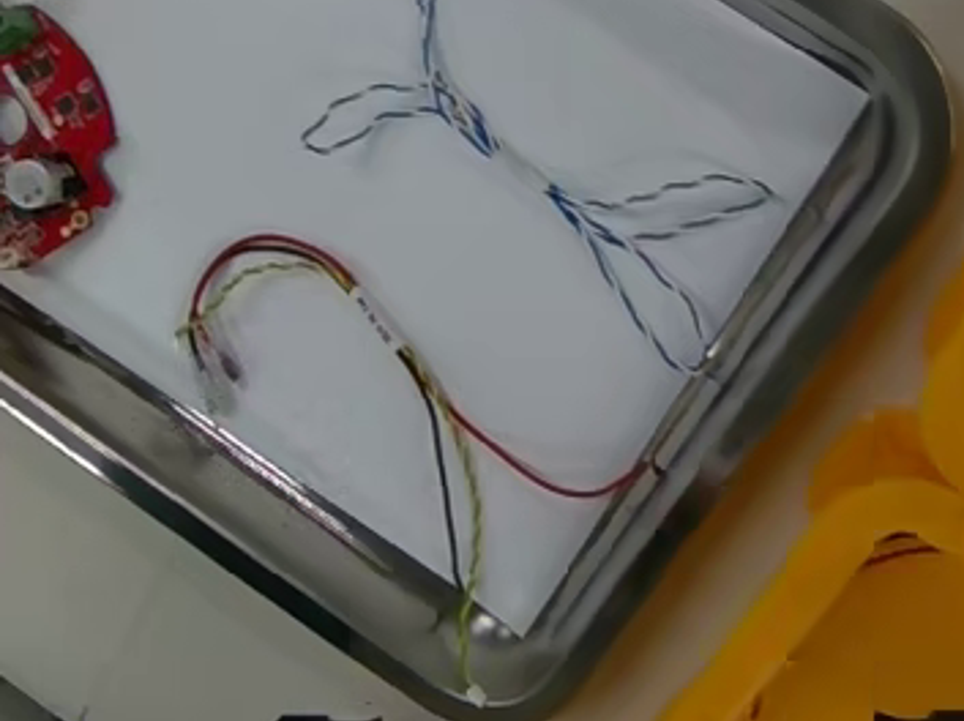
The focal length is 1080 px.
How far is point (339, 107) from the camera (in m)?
0.339
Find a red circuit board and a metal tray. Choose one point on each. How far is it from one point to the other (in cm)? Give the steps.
Red circuit board: at (66, 124), depth ≈ 35.7 cm
Metal tray: at (899, 148), depth ≈ 28.5 cm
Offset in the image plane ≈ 25.9 cm
Depth offset = 35.7 − 28.5 = 7.2 cm
Total distance = √(offset in the image plane² + depth offset²) = √(25.9² + 7.2²) = 26.9 cm
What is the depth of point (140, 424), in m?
0.362
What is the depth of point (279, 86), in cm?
34.2
